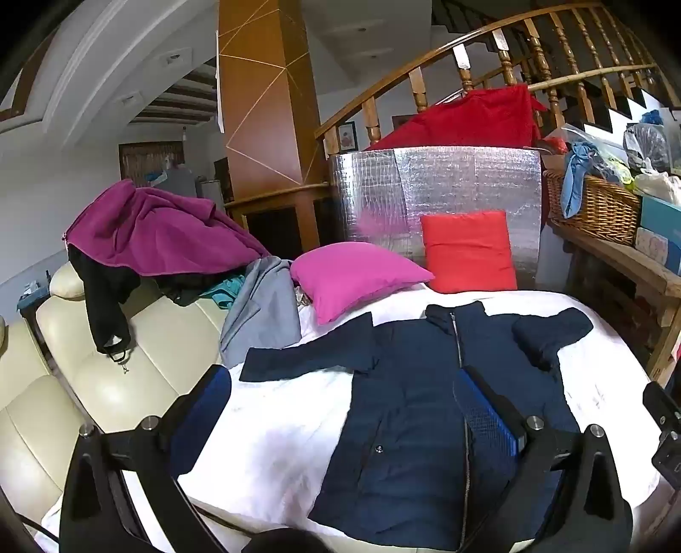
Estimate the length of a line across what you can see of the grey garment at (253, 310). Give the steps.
Real size: about 22.5 cm
Edges: (226, 315), (296, 304)
Size in pixels = sqrt((296 - 226)^2 + (315 - 304)^2) = 71 px
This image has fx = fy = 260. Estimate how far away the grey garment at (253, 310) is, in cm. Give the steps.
Depth = focal length * real size / size in pixels = 260 * 22.5 / 71 = 82.4 cm
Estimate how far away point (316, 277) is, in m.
0.785
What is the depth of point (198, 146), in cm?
390.8
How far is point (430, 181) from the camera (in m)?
1.036
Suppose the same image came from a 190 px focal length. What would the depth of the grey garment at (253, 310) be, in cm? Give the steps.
Depth = focal length * real size / size in pixels = 190 * 22.5 / 71 = 60.2 cm
